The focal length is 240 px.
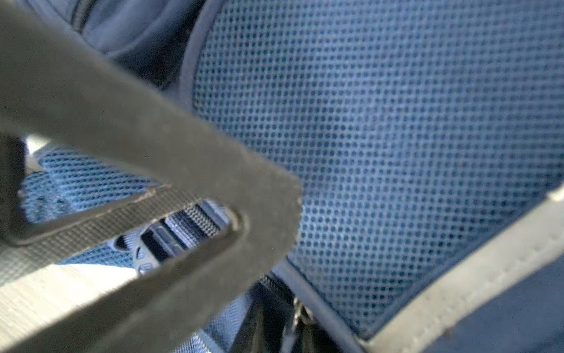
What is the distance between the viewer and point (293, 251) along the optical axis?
8.3 centimetres

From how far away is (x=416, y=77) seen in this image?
0.06 metres

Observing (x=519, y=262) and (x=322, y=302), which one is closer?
(x=519, y=262)

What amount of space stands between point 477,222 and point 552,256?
1.5 cm

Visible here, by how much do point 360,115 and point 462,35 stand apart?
0.03m

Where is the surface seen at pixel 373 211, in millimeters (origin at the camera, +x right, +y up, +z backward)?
(27, -9, -70)

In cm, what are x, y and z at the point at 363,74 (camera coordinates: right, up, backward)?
(2.3, 2.7, -6.6)

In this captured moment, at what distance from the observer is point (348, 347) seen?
0.227 ft

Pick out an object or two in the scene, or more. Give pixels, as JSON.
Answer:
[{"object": "mesh pocket", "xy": [418, 125]}]

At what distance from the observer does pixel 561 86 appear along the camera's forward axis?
0.05 m

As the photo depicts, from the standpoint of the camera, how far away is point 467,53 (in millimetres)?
60

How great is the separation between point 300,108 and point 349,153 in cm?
2.0

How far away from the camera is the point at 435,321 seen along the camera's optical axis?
66 mm

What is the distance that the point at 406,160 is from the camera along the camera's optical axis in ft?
0.21

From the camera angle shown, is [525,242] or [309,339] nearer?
[525,242]

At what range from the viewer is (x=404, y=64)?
6.4cm

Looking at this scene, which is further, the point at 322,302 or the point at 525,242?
the point at 322,302

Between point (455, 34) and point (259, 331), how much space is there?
0.10 meters
